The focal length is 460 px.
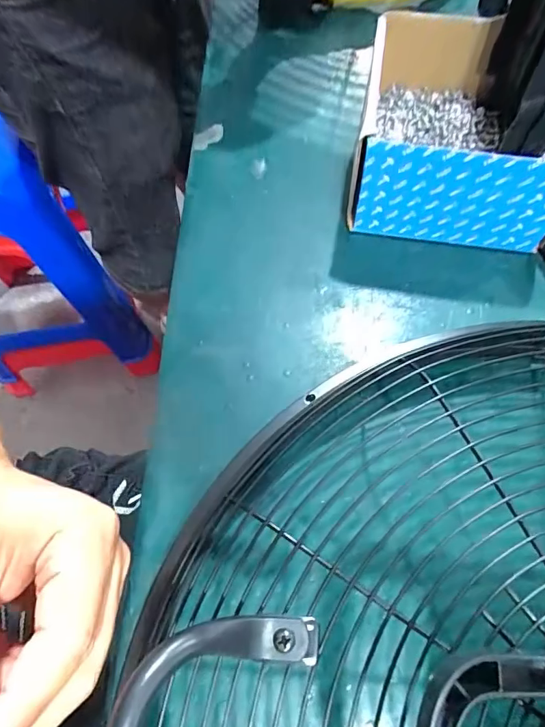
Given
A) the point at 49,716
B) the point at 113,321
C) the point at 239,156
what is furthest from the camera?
the point at 113,321

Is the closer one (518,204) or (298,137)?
(518,204)

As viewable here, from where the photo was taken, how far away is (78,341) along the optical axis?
101.1 centimetres

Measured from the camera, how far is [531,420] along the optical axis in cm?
27.7

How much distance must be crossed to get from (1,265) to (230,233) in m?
1.112

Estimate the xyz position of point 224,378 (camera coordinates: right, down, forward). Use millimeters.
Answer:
(-30, 13, 296)

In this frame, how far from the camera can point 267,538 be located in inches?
9.64

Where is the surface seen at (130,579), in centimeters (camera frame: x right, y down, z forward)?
(-7.8, 11.9, 23.7)

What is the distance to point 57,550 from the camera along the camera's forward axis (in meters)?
0.163

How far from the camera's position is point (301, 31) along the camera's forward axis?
1.409ft

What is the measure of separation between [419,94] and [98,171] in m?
0.375

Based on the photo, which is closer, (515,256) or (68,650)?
(68,650)

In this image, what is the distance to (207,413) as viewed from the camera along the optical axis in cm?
28.5

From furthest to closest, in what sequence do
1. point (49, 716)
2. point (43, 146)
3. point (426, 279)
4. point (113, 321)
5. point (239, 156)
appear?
point (113, 321)
point (43, 146)
point (239, 156)
point (426, 279)
point (49, 716)

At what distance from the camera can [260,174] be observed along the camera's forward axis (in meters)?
0.369

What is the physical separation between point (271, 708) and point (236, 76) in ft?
1.525

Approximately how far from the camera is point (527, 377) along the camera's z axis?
287mm

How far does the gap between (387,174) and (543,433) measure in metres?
0.184

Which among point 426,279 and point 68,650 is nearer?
point 68,650

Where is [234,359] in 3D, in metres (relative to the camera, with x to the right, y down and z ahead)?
(-0.024, 0.001, 0.302)

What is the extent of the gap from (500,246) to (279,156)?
177 mm

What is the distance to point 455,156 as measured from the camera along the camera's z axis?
0.271m

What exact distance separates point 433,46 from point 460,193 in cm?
10.0
